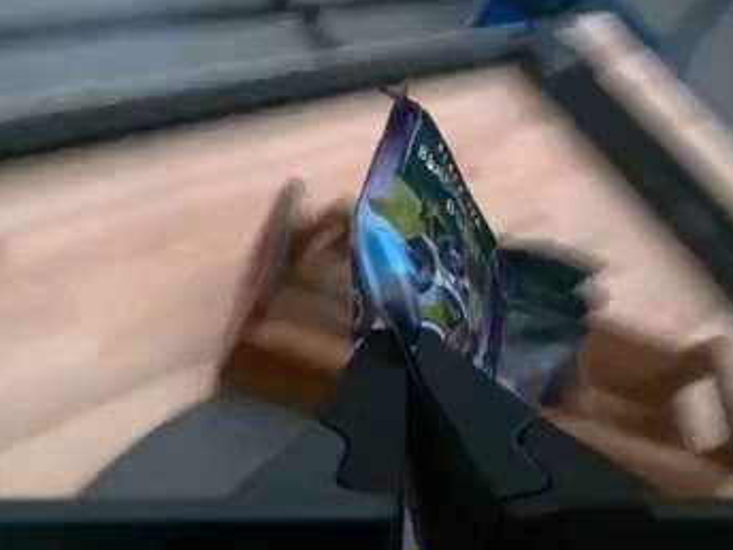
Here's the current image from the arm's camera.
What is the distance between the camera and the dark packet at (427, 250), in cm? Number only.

12.3

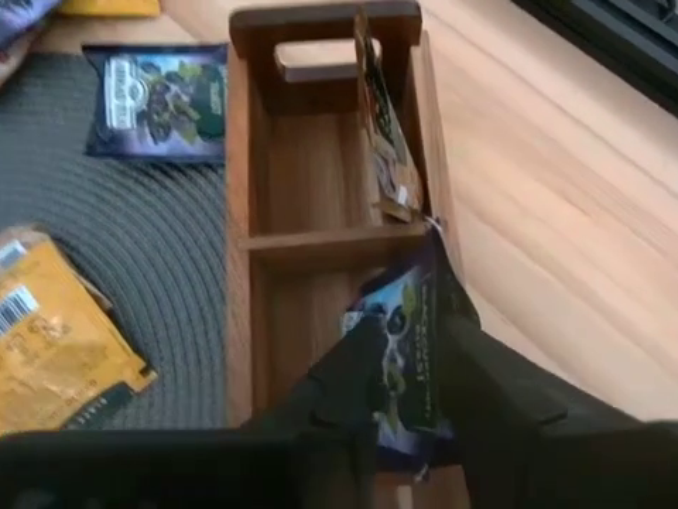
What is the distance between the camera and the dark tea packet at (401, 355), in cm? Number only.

12.6

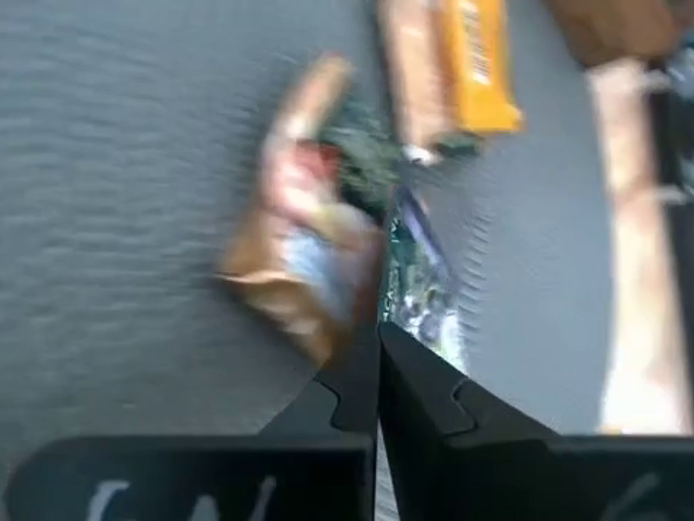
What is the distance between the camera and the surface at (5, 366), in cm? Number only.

8.0

